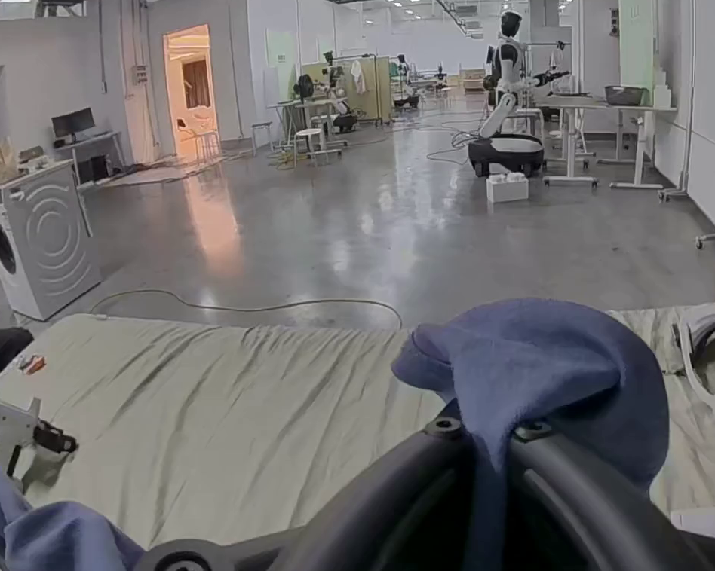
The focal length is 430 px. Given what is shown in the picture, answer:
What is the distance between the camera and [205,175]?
229.71 inches

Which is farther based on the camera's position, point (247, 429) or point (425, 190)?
point (425, 190)

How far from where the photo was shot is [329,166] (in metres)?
5.170

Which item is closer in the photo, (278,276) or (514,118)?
(278,276)

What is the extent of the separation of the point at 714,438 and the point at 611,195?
3086 mm

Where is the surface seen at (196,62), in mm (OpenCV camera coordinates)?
(-3060, -3672, 6680)

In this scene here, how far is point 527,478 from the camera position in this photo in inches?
3.10

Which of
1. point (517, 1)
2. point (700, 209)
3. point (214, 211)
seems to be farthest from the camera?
point (517, 1)

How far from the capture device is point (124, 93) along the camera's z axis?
620.5cm

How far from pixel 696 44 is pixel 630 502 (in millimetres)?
3389

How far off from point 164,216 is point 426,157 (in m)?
3.042

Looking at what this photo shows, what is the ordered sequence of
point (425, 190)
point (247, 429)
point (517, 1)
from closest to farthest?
point (247, 429) < point (425, 190) < point (517, 1)

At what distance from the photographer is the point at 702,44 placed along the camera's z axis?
1.878m

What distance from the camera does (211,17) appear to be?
601.8 cm

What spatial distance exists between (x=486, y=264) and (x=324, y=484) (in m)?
1.931

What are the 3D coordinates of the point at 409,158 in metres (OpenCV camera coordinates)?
(0.586, -1.520, 4.999)

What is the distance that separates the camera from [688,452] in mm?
496

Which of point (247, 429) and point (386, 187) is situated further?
point (386, 187)

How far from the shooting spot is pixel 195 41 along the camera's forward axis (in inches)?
253.40

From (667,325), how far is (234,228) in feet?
11.123

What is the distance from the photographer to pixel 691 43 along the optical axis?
2036 mm

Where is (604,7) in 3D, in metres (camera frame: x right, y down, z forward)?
(2.828, -3.425, 3.841)

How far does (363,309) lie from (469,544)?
6.814 feet
